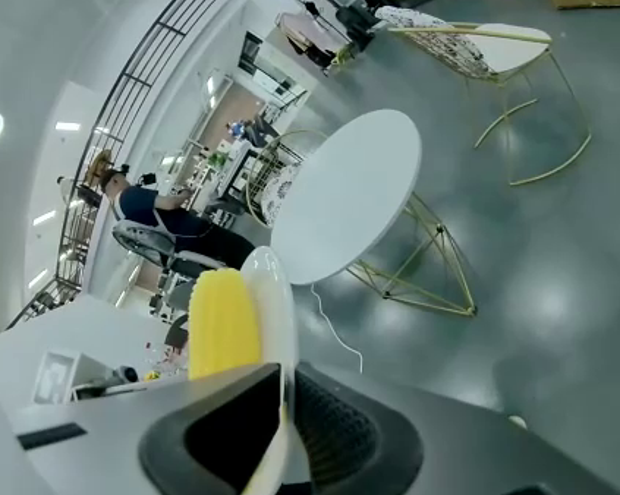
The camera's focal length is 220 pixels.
[request] Find any table and give the pixel. Answer in JSON.
[reply] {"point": [349, 191]}
[request] Estimate the camera's range to the corn. (in cm) Answer in JSON.
[reply] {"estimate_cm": 12.9}
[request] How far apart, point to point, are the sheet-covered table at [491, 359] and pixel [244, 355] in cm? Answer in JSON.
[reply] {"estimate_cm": null}
